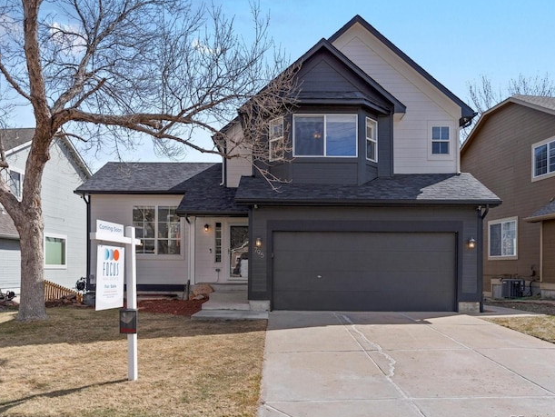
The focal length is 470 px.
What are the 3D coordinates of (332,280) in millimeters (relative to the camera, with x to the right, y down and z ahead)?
(1437, 1893, 12466)

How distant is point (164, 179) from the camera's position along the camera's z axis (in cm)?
1718

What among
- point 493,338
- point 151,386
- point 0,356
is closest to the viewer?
point 151,386

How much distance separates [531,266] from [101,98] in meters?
16.4

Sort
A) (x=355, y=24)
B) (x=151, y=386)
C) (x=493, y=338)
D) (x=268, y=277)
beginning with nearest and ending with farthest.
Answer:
1. (x=151, y=386)
2. (x=493, y=338)
3. (x=268, y=277)
4. (x=355, y=24)

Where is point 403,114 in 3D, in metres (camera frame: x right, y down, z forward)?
(3.81, -2.85, 14.25)

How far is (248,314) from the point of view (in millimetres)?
11482

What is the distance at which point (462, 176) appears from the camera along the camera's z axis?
561 inches

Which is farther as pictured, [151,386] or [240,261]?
[240,261]

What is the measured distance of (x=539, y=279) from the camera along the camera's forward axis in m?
17.6

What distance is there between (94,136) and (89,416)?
855cm

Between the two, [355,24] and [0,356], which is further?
[355,24]

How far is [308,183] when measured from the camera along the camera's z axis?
512 inches

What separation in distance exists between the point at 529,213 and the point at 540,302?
455cm

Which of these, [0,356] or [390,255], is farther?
[390,255]

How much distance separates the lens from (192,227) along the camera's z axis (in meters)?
15.2

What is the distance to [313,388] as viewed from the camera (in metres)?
6.11

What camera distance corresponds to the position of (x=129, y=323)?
6.25m

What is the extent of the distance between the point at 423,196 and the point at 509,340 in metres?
4.44

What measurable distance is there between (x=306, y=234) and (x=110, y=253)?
696 centimetres

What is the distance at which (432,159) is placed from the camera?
570 inches

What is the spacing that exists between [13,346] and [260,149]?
6.81m

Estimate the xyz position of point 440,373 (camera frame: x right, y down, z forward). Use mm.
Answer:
(2316, 2355, 6730)
